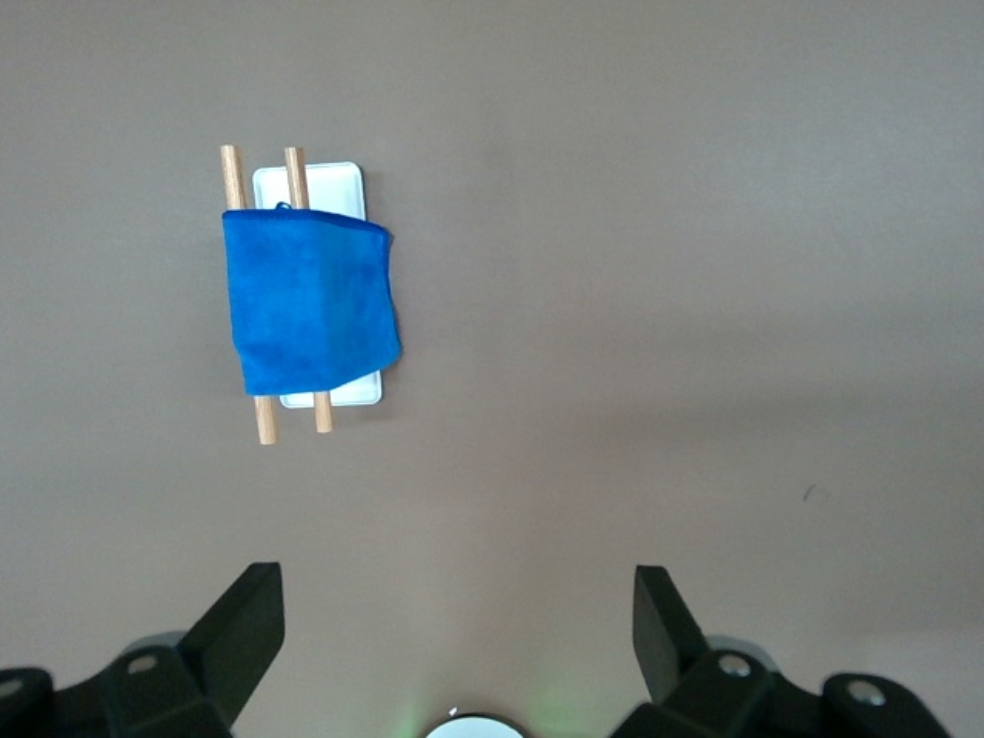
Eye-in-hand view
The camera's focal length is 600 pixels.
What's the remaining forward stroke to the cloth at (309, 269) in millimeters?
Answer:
The forward distance from the fingertips along the tool axis to the cloth is 336 mm.
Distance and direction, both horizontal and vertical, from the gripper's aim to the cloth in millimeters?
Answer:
To center the cloth on the tool axis, the gripper moves 144 mm left and 120 mm up.
